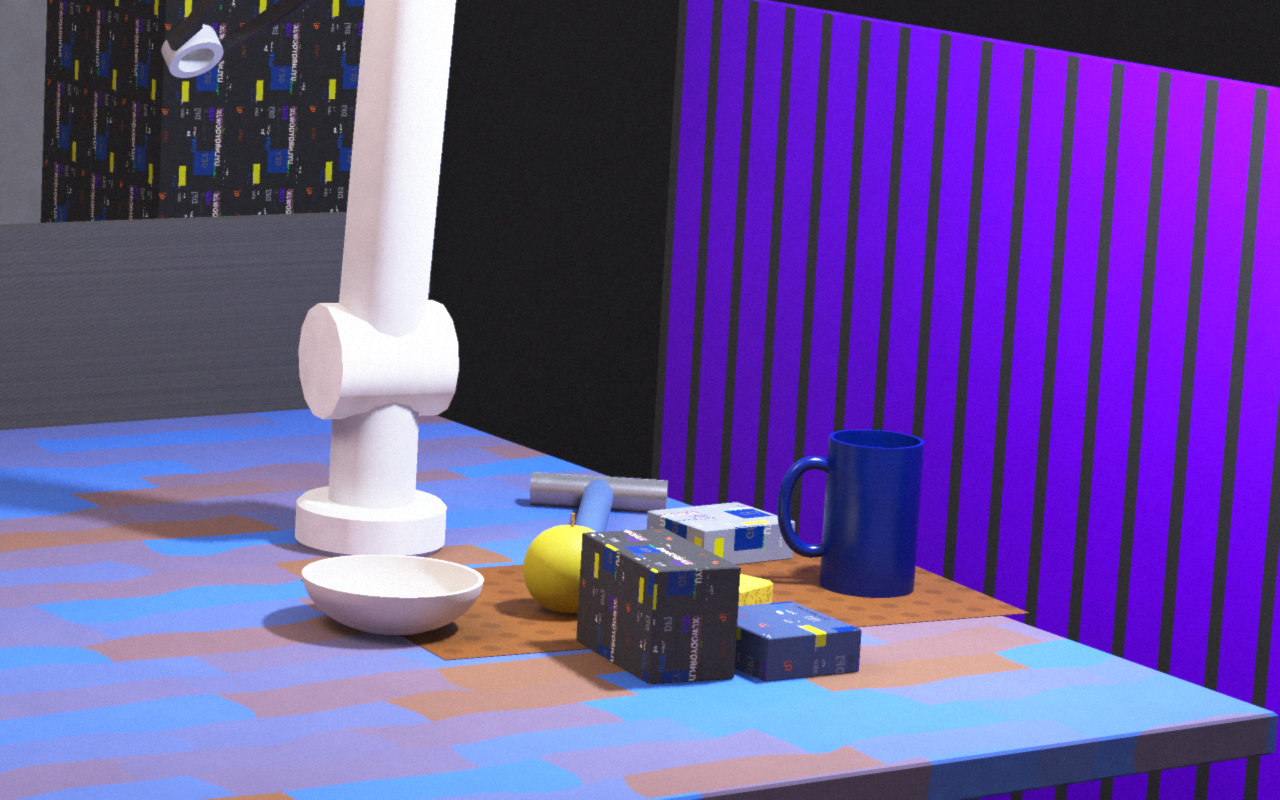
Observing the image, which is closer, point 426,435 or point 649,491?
point 649,491

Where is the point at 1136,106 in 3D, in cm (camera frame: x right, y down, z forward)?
(40.3, -23.8, 318.7)

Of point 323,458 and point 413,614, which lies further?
point 323,458

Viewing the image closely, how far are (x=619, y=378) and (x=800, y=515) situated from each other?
11.590 ft

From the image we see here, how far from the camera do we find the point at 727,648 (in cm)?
266.1

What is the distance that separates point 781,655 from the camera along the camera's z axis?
8.759 ft

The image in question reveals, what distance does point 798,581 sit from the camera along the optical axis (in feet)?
9.729

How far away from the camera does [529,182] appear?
7.206 metres

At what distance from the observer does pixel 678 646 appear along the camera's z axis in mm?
2644

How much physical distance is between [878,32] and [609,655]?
36.96 inches

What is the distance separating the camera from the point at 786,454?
360.4 cm

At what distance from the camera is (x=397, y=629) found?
271.3 centimetres

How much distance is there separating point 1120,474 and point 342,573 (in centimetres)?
74.7

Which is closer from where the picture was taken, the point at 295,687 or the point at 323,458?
the point at 295,687

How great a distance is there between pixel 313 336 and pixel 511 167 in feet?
14.025

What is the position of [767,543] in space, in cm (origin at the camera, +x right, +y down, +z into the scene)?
(9.8, 11.0, 302.1)

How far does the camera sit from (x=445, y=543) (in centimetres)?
302.6
